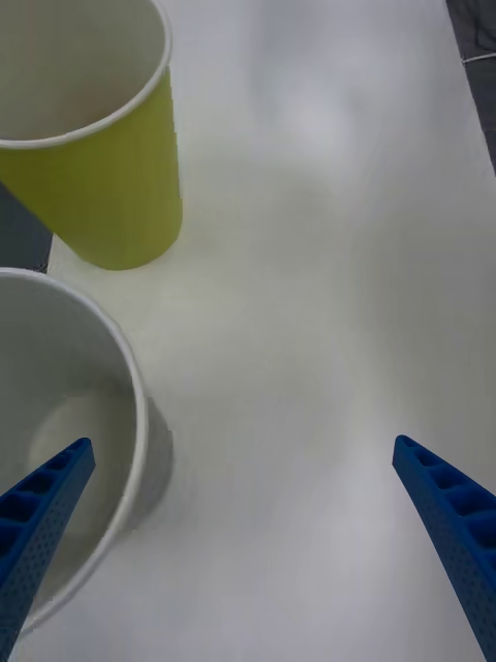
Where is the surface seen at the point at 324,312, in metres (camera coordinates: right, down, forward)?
(0.094, -0.025, 0.489)

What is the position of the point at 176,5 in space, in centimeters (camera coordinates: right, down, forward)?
(-12.3, -57.3, 70.3)

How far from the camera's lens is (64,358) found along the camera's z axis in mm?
375

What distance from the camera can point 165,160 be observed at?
0.40 m

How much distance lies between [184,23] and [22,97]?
0.41 metres

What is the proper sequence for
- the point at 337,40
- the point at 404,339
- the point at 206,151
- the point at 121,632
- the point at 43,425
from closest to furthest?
the point at 121,632, the point at 43,425, the point at 404,339, the point at 206,151, the point at 337,40

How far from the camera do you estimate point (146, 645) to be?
372mm

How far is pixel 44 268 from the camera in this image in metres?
1.39

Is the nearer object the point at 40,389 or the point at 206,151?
the point at 40,389

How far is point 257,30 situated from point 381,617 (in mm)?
837

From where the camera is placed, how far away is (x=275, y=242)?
0.53m

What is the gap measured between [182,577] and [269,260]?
36.4 centimetres

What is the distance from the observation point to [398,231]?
0.53 metres

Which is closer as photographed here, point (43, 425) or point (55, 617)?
point (55, 617)

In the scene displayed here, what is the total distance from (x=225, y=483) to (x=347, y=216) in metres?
0.37

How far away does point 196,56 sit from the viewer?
0.66 metres

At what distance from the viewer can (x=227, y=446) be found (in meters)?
0.43

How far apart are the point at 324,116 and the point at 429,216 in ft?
0.72

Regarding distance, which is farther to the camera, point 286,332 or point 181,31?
point 181,31

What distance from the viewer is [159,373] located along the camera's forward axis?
1.527 ft

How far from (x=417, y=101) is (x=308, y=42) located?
8.24 inches

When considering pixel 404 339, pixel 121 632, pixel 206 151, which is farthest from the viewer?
pixel 206 151

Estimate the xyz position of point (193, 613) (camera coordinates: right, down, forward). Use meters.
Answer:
(-0.050, 0.265, 0.380)
